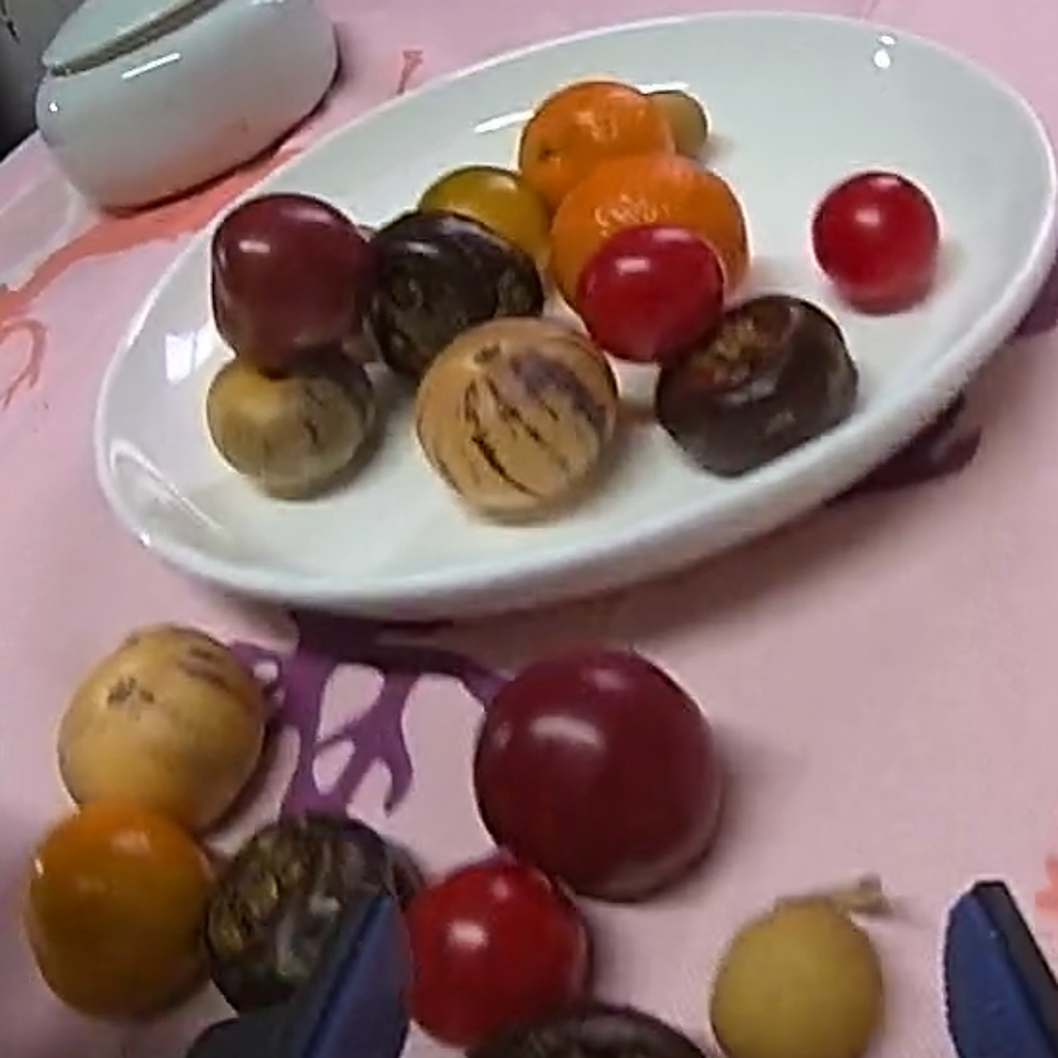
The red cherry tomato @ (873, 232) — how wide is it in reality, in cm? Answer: Around 3.0 cm
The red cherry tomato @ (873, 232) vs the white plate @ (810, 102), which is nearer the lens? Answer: The red cherry tomato
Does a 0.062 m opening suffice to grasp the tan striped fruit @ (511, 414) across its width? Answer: Yes
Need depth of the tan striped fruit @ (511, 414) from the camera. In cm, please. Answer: Around 23.0 cm
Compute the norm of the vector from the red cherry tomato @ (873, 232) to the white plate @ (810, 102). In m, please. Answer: Around 0.098 m
